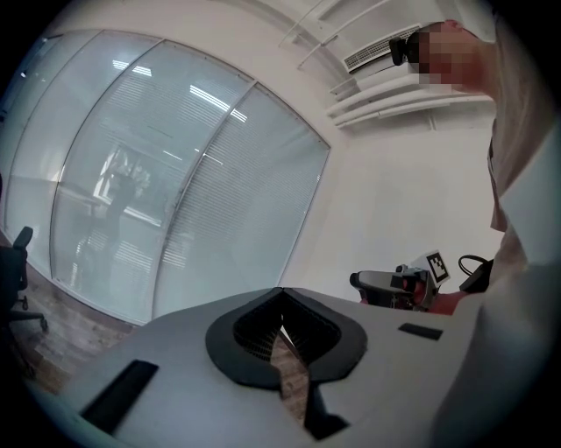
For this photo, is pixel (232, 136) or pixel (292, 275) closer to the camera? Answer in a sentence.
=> Pixel (232, 136) is closer to the camera.
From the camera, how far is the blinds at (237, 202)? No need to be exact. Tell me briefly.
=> Looks like 102 cm.
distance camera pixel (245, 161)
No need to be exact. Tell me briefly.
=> Roughly 100 cm.
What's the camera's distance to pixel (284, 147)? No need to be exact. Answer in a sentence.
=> Its depth is about 116 cm.
